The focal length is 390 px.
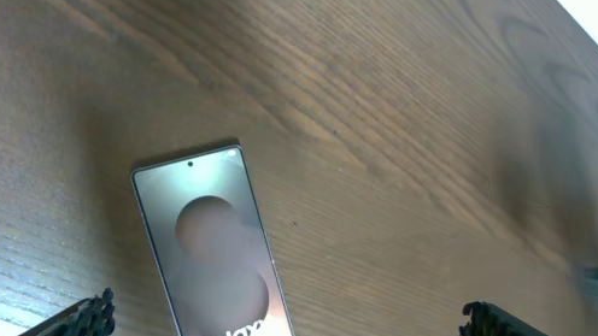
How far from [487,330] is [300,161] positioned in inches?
9.24

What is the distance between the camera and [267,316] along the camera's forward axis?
281mm

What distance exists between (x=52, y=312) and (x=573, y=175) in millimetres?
609

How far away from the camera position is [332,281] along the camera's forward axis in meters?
0.322

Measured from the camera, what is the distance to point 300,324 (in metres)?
0.304

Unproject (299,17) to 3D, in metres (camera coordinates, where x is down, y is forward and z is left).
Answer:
(-0.125, 0.331, 0.000)

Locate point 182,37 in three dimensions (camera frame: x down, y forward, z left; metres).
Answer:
(-0.092, 0.280, 0.082)

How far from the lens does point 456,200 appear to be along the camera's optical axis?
0.408 metres

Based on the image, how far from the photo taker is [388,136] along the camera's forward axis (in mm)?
369

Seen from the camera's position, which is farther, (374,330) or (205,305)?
(374,330)

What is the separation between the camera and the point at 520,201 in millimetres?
464

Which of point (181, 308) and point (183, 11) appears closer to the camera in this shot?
point (181, 308)

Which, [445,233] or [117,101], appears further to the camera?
[445,233]

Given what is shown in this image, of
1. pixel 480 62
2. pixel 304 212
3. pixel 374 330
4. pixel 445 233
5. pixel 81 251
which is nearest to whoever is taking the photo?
pixel 81 251

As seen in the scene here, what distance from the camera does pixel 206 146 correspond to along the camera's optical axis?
0.921 feet

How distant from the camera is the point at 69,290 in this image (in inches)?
9.03

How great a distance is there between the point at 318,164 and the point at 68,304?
20.1cm

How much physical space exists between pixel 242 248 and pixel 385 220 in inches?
5.63

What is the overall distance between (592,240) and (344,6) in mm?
486

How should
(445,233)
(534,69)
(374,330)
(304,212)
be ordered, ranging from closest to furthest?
(304,212)
(374,330)
(445,233)
(534,69)

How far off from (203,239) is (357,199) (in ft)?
0.466

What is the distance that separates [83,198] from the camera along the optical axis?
0.783ft

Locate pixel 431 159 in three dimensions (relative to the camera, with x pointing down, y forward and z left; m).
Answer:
(-0.008, 0.394, -0.132)
